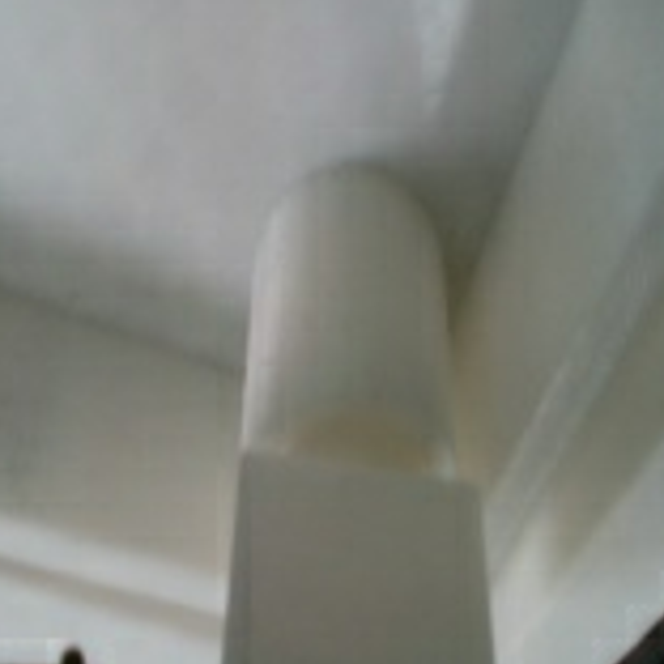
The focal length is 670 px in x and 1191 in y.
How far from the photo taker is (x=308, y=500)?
8.3cm

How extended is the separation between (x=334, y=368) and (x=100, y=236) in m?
0.047

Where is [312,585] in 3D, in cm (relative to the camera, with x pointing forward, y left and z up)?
(7.9, 0.2, -1.7)

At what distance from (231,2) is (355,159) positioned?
2.4 cm

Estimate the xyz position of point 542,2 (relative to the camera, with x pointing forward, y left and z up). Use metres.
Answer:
(0.096, -0.030, 0.026)

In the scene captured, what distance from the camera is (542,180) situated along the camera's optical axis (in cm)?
10.0

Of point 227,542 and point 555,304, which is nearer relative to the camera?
point 555,304

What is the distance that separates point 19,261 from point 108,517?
0.031 m

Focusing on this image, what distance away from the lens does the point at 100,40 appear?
10.0 centimetres

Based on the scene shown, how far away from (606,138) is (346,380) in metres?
0.038

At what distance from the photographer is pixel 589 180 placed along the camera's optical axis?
8.9 cm

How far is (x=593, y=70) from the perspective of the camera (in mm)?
91

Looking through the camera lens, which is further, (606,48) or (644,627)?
(644,627)

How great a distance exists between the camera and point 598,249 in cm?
8.6

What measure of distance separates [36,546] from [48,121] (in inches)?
1.51

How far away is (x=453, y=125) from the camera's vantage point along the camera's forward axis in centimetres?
10.6

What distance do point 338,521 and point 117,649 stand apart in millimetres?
60

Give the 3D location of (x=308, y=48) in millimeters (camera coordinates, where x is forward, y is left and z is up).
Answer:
(100, 3, 24)

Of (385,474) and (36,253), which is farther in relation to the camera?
(36,253)

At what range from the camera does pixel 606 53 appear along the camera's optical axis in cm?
8.9

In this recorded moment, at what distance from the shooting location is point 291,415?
0.093 m
